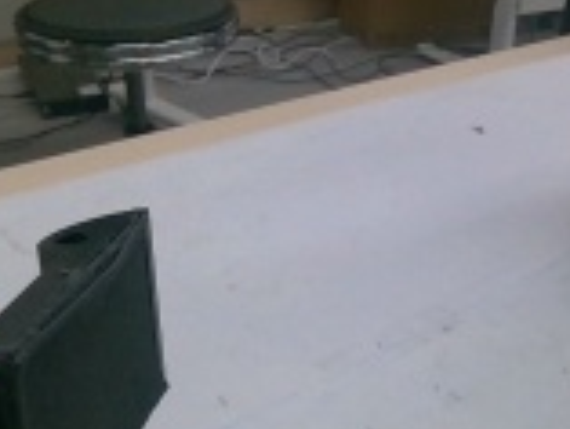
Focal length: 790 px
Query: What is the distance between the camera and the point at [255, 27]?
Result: Depth: 114.5 in.
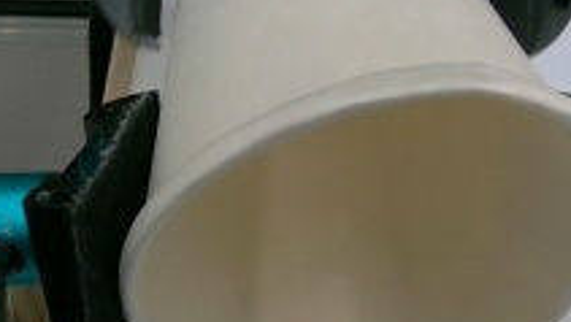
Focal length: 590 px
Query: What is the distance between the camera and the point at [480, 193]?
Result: Depth: 3.1 in.
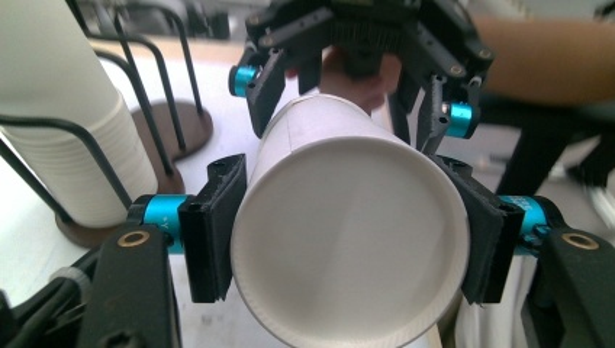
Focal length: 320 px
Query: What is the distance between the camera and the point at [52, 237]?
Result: Depth: 10.5 in.
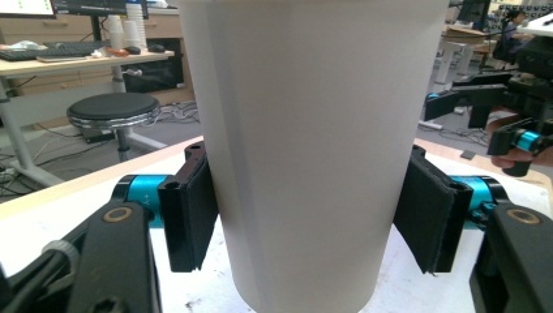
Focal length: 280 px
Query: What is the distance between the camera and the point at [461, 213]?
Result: Depth: 2.7 in.
